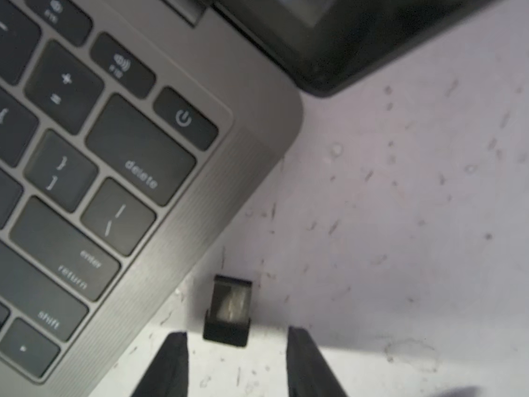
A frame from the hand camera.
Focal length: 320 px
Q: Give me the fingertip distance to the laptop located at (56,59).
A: 8.9cm
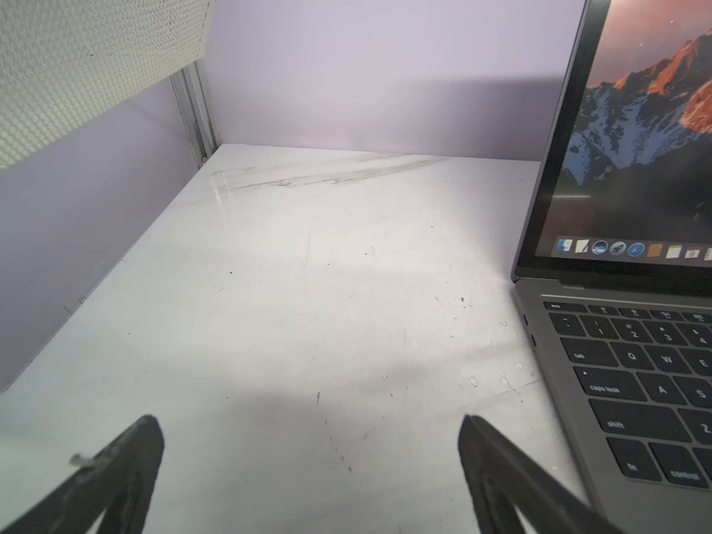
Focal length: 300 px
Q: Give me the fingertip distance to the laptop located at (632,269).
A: 25.8cm
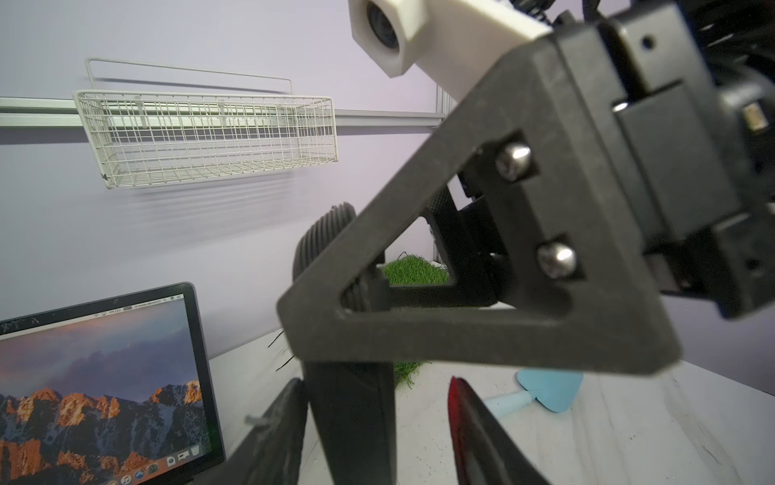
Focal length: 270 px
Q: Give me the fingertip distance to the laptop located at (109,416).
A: 36.3cm
